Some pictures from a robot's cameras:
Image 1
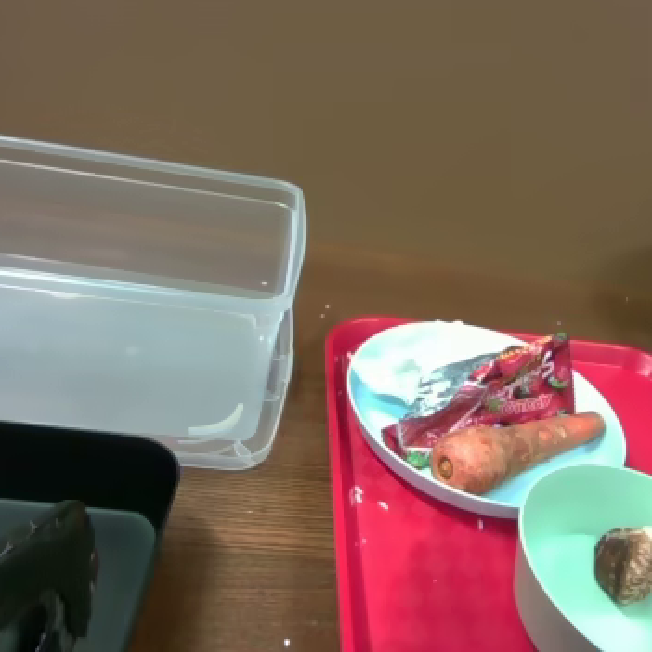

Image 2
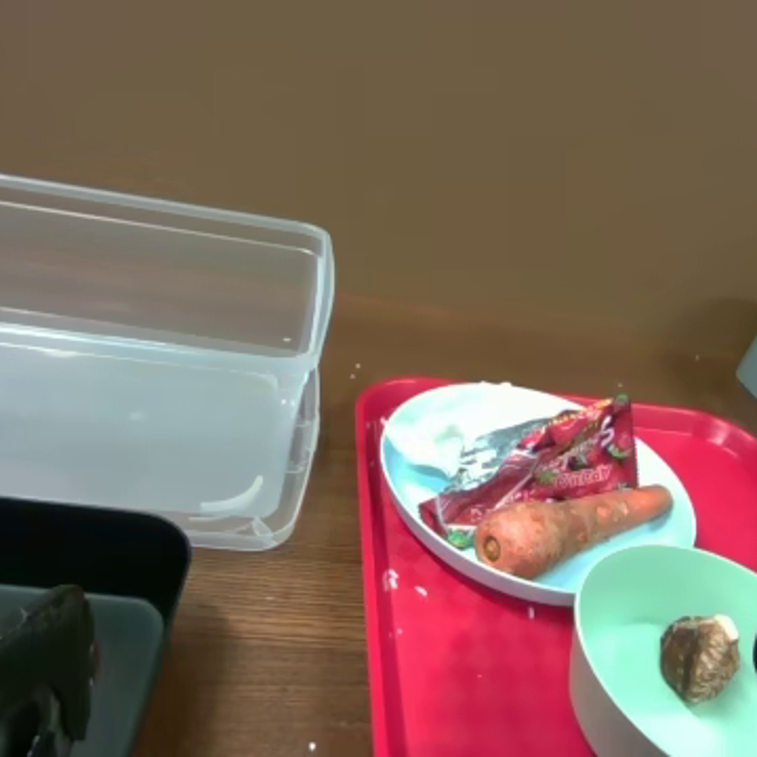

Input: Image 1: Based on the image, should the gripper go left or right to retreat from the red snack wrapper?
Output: left
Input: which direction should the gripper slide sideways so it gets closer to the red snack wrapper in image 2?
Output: right
